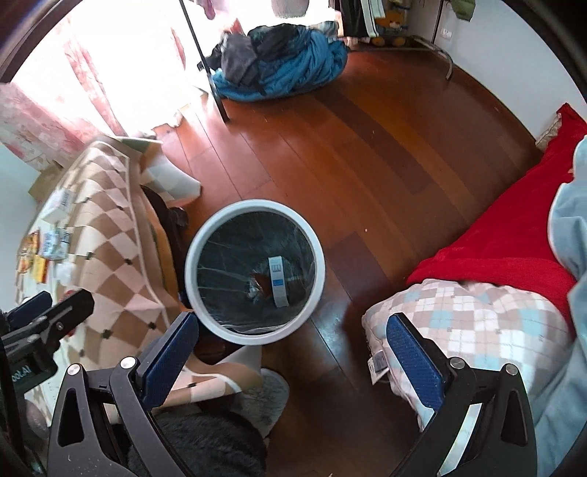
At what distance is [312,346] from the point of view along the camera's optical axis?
1.907 feet

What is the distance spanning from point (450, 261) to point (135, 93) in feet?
4.096

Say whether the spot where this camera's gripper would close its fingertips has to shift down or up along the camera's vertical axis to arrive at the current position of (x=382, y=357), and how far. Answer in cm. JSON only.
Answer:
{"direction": "down", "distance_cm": 10.3}

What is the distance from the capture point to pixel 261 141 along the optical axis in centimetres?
79.1

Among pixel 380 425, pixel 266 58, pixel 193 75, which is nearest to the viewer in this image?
pixel 380 425

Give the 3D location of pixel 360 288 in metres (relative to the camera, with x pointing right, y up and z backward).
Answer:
(0.191, -0.111, -0.607)

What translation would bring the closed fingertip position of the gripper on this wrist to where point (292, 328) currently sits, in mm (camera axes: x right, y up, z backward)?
(1, -87, -208)

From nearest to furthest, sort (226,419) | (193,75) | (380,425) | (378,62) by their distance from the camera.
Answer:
1. (226,419)
2. (380,425)
3. (193,75)
4. (378,62)

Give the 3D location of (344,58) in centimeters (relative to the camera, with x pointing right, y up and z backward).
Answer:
(23.7, 85.1, -72.9)

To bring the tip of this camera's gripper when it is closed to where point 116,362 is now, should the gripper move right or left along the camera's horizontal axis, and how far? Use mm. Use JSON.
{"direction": "left", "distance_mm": 216}

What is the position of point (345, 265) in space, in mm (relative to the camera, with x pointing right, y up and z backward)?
(152, -46, -630)

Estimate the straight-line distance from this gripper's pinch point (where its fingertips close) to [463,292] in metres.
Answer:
0.225

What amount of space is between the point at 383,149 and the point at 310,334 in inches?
26.31

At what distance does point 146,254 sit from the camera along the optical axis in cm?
36.9

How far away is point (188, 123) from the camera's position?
90.2 centimetres

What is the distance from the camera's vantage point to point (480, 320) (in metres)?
0.157

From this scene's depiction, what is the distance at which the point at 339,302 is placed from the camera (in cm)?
60.4

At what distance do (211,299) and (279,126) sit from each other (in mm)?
705

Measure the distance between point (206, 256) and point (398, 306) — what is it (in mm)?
358

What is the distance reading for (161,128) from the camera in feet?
3.061

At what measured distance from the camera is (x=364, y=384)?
1.750 feet

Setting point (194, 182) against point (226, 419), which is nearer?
point (226, 419)

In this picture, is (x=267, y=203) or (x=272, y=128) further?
(x=272, y=128)

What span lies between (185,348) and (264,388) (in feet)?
1.692

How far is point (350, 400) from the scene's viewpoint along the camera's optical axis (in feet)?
1.724

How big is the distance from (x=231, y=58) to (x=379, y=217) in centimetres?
82.2

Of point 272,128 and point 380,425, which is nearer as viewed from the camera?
point 380,425
